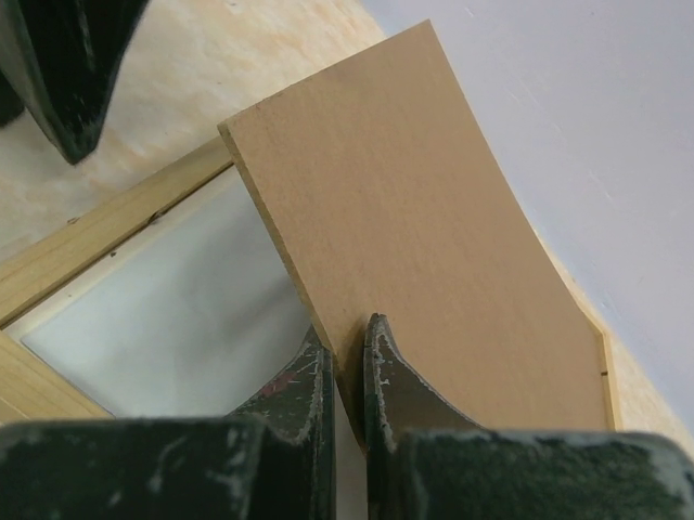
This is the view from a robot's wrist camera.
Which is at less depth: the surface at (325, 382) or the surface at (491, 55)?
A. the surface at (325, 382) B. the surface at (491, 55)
A
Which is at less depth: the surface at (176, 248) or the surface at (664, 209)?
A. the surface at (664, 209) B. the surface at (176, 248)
B
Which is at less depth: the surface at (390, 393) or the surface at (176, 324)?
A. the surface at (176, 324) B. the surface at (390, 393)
B
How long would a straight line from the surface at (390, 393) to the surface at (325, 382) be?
1.4 centimeters
